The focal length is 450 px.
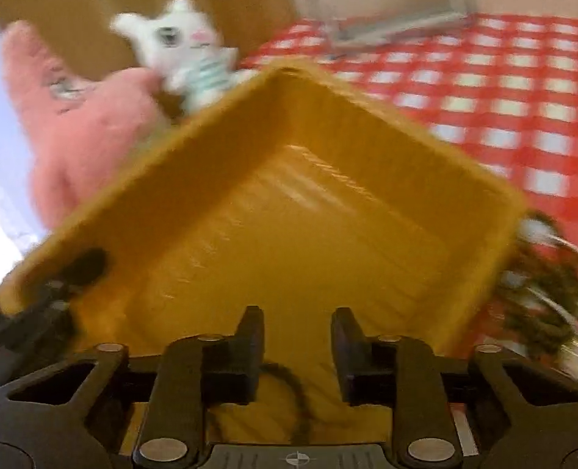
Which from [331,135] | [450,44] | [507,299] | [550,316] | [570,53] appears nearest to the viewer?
[550,316]

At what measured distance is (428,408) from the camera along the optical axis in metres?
0.069

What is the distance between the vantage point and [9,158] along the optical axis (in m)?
0.781

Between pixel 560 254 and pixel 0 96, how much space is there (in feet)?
2.334

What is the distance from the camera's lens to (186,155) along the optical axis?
0.308 m

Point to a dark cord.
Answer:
[305,409]

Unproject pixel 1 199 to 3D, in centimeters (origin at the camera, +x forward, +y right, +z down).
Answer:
(112.3, -82.9, -9.1)

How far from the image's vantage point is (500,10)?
0.585 m

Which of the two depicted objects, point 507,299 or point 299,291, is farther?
point 299,291

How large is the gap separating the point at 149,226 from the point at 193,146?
6.4 cm

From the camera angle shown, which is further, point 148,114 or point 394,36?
point 394,36

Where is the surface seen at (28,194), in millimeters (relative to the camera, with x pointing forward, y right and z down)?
(407, -263, -37)

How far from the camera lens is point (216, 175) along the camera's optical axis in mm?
334

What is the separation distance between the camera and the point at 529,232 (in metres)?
0.304

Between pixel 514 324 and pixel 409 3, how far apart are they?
483 millimetres

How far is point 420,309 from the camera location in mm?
293

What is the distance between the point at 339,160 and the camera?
1.145 ft

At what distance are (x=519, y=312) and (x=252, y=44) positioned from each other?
2.092ft
